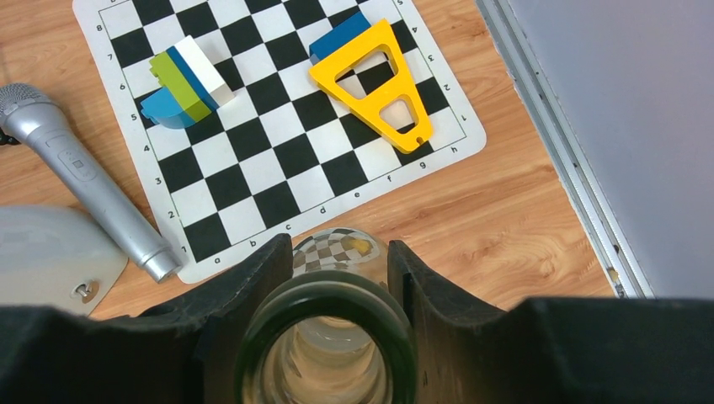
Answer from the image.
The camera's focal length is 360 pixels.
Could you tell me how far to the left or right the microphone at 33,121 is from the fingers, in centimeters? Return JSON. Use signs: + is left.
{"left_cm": 29}
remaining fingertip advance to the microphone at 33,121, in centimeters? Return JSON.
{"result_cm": 18}
